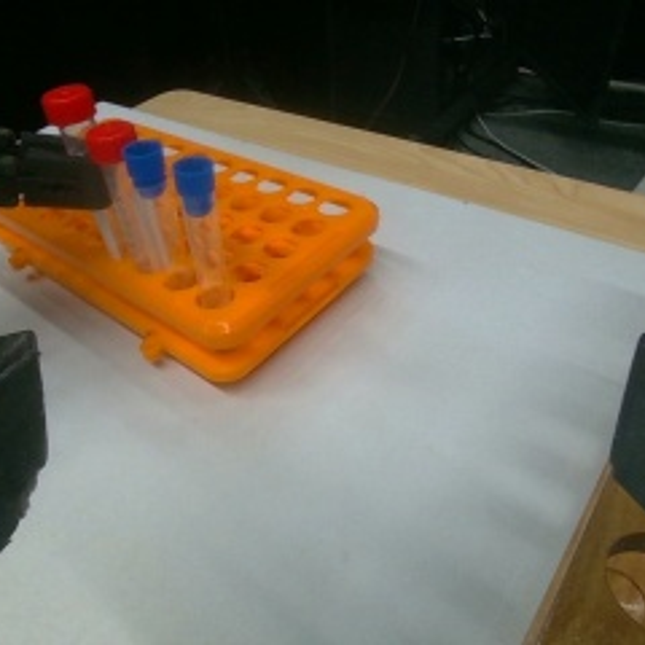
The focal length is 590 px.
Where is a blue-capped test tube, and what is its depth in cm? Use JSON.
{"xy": [194, 181], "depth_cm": 22.0}
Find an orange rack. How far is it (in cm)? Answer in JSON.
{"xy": [299, 224], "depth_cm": 30.3}
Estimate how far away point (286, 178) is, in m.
0.336
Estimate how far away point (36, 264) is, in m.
0.361
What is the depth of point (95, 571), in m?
0.225
